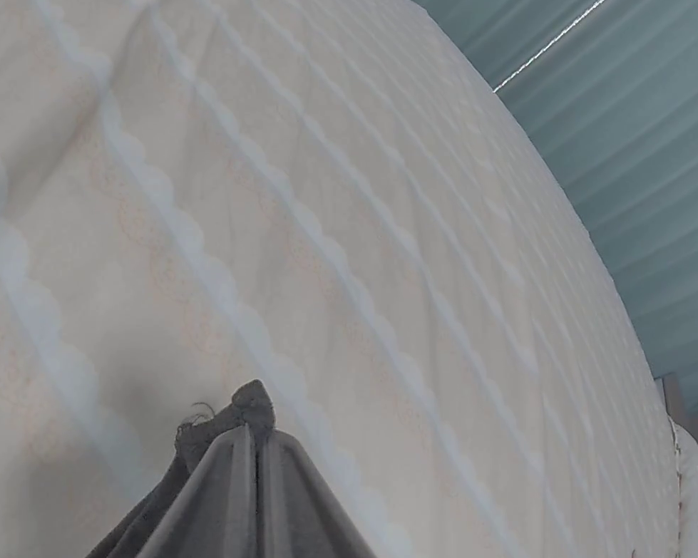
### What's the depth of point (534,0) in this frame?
Depth: 99.5 cm.

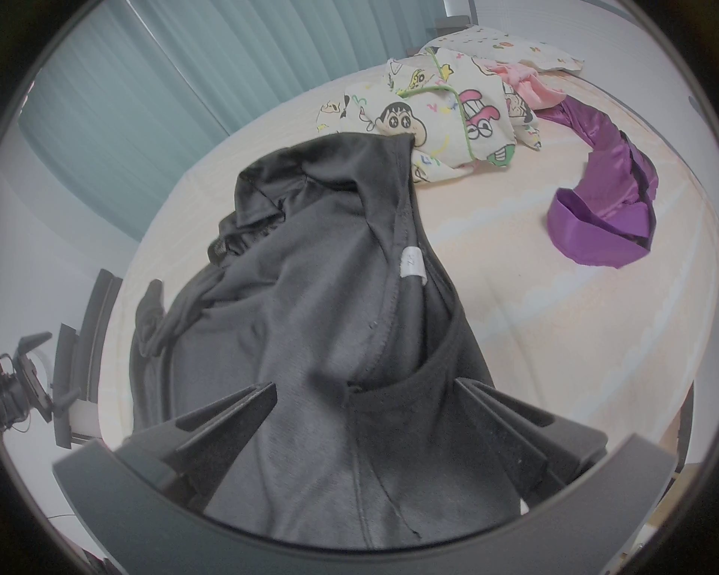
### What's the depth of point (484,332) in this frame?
Depth: 10.3 cm.

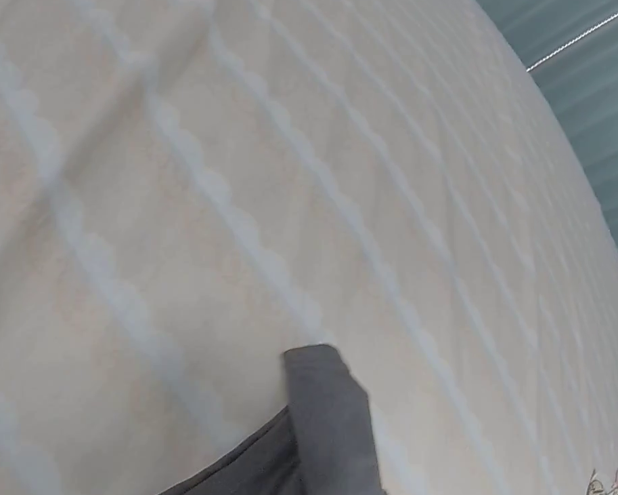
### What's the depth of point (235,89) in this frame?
Depth: 24.2 cm.

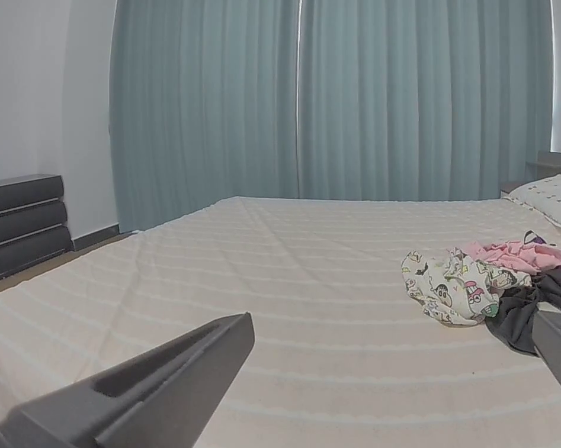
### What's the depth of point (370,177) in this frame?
Depth: 188.8 cm.

